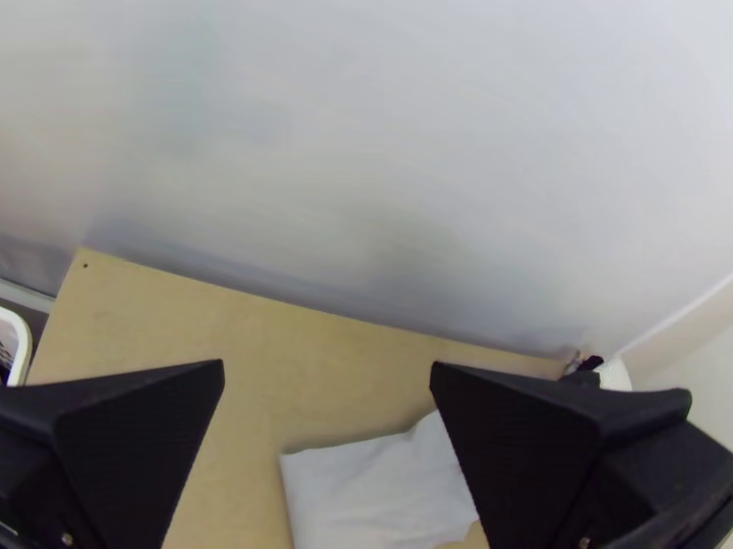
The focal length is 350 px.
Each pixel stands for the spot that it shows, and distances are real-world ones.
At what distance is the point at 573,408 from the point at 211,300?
1.537 ft

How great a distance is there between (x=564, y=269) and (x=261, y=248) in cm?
55.0

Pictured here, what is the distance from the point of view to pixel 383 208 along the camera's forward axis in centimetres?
47.4

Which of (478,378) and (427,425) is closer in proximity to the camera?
(478,378)

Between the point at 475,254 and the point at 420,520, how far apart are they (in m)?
0.42

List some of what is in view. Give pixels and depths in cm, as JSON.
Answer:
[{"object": "t-shirt", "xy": [381, 489], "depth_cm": 40.8}]

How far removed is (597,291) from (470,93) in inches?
22.48

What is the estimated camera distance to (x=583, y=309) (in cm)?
72.7

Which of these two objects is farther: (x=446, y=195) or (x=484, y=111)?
(x=446, y=195)

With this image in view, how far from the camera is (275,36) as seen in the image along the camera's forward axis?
0.876 ft

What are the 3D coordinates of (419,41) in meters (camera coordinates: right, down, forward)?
(0.058, -0.224, 0.282)

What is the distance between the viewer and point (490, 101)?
337 millimetres

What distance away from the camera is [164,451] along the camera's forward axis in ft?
0.21

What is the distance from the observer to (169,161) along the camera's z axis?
373 mm

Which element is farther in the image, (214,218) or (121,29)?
(214,218)

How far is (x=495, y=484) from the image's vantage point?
70 millimetres

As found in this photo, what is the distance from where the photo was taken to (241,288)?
60.4cm

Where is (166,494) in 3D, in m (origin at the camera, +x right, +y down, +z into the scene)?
(-0.046, 0.053, 0.061)
